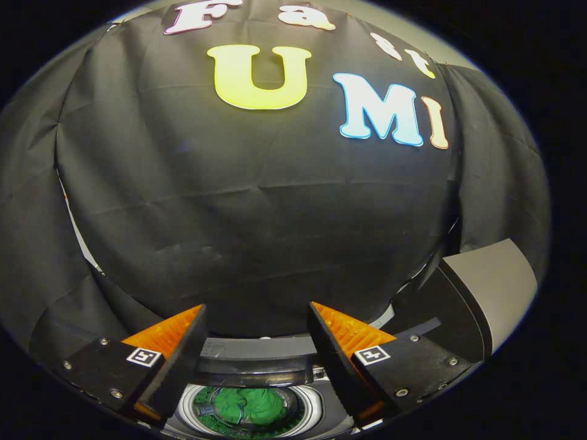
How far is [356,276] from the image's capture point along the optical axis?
2.735 ft

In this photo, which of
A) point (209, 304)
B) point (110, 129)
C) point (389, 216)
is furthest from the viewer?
point (389, 216)

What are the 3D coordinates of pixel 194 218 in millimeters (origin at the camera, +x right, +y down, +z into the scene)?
(-286, -7, 534)

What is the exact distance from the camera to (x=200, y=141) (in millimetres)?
467

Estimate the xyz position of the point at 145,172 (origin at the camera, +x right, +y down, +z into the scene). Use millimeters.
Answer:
(-386, -154, 415)

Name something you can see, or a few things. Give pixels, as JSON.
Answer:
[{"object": "bunched green cloth", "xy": [248, 404]}, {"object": "lid", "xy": [489, 287]}]

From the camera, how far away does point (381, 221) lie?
754 millimetres

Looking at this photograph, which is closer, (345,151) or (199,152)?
(199,152)

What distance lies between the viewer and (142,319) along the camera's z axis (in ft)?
1.679

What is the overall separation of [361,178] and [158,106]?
68.2 cm

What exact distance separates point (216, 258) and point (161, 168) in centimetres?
36.2

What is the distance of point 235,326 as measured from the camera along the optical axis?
743mm

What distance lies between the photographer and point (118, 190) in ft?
1.250

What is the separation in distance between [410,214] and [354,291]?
1.576ft

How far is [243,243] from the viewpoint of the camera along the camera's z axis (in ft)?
2.050

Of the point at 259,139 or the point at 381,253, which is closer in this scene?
the point at 259,139

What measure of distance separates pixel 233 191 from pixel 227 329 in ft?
2.261

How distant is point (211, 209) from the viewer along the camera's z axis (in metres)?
0.548
